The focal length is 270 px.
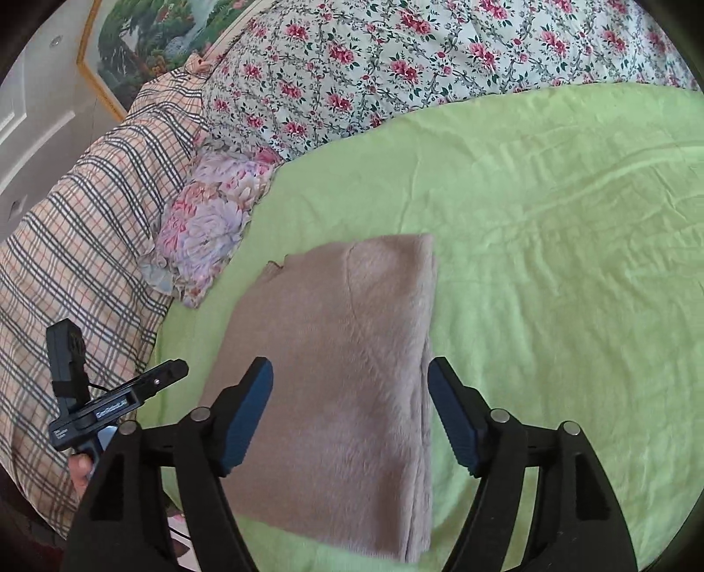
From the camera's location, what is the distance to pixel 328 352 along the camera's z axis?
0.649ft

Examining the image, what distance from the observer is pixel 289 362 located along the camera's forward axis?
209 mm

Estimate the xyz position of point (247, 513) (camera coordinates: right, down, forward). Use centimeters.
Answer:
(-8.3, 18.2, 15.4)

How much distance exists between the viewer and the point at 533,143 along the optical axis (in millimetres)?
260

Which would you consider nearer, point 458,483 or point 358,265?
point 458,483

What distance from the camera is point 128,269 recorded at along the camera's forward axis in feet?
1.55

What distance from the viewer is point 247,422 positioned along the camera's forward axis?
3.17 inches

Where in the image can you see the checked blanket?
(79, 246)

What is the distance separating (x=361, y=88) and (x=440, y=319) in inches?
17.33

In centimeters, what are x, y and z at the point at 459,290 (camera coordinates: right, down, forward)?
(10.0, 0.0, 23.3)

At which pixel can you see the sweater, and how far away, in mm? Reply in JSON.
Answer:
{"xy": [347, 365], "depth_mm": 183}

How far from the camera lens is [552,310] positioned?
172mm

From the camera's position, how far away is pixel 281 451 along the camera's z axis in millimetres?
170

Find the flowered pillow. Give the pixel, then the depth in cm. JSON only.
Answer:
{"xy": [207, 220], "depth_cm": 54.5}

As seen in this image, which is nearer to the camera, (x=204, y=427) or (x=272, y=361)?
(x=204, y=427)

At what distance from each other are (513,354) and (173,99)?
0.91 m

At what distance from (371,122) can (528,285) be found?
0.44 metres

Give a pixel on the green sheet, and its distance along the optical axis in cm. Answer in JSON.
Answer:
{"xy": [550, 264], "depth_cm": 19.6}

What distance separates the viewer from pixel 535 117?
0.26 m

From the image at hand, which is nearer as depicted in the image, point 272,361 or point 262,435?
point 262,435

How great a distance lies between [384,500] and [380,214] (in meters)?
0.32
